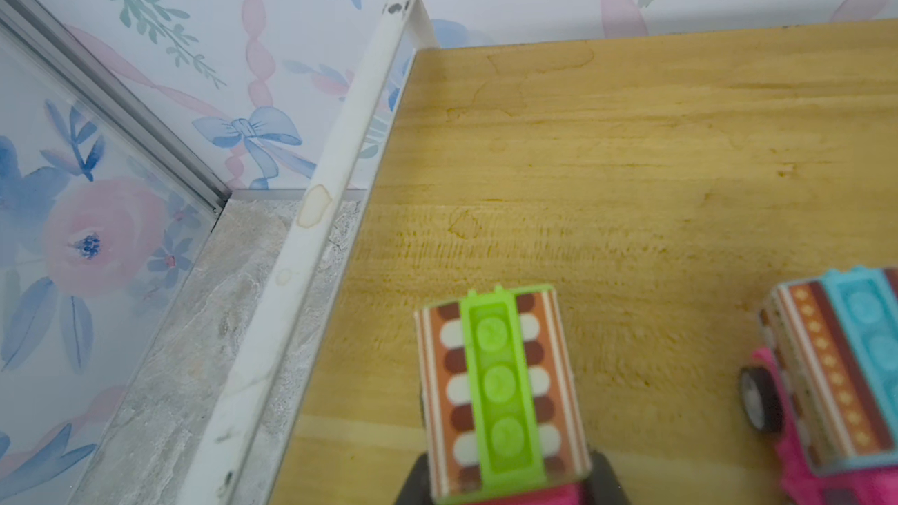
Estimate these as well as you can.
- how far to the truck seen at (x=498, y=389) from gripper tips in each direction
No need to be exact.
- In the end effector's own frame, reaching the truck seen at (x=498, y=389) takes a move of 0 inches left, 1 inch up and 0 inches back.
